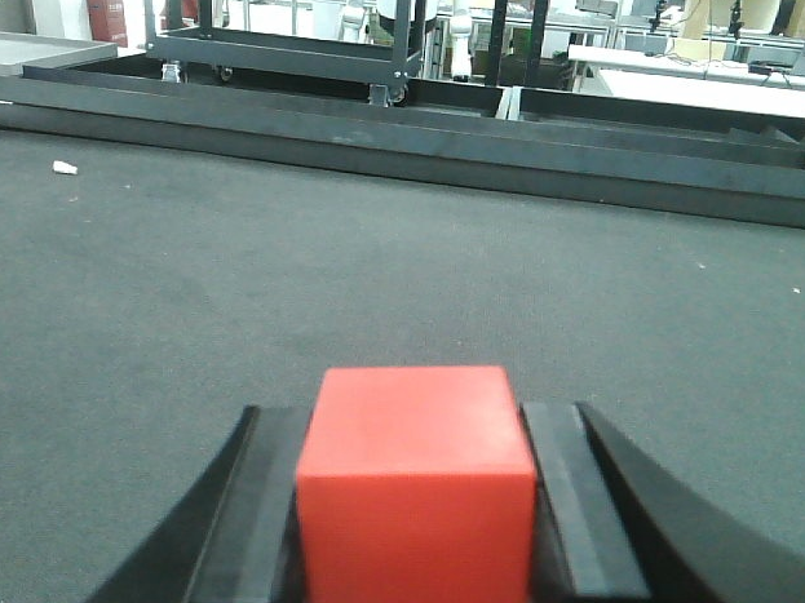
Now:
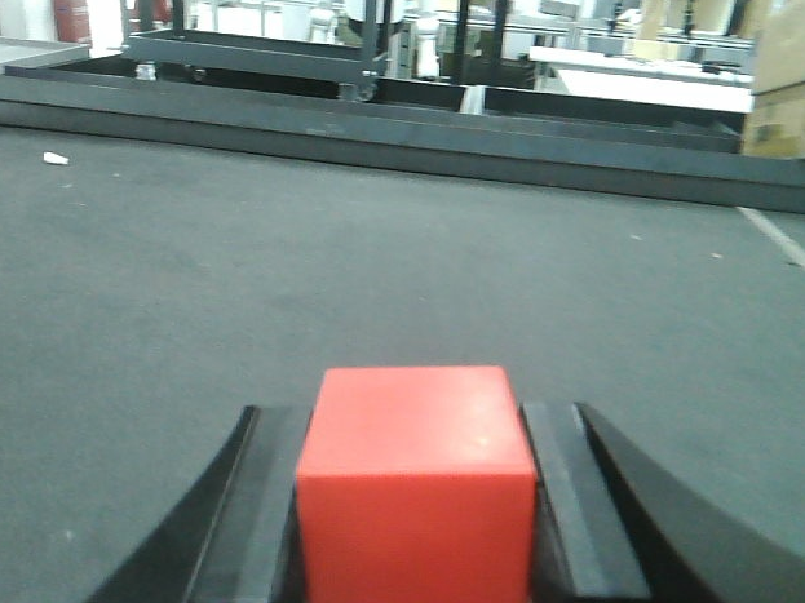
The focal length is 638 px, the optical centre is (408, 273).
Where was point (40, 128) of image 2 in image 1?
[54, 133]
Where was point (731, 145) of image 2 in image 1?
[798, 157]
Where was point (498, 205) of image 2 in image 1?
[540, 225]
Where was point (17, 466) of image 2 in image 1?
out of view
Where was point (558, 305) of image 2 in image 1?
[615, 350]
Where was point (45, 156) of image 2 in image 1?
[55, 165]
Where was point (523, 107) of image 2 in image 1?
[562, 110]
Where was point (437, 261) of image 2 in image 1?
[474, 292]
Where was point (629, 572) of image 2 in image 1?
on the gripper
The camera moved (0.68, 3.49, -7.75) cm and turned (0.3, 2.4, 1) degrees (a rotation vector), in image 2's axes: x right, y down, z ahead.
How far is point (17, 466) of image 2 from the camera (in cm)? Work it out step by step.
In image 1: out of view, so can't triangulate
Estimated depth ≈ 38.6 cm
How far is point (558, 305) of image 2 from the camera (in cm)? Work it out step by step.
In image 1: (615, 350)
Lens distortion: small
With the camera's turn undone = (615, 350) rotated by (-0.3, -2.4, -1) degrees = (587, 349)
Parallax in y = 349 − 305 = 44 px
Pixels from centre = 349 − 273 = 76 px
Depth = (focal length × move down − pixels from centre × move ahead) ÷ parallax = (638 × 3.49 − 76 × (-7.75)) ÷ 44 = (2226.62 − (-589)) ÷ 44 = 2815.62 ÷ 44 = 64.0 cm
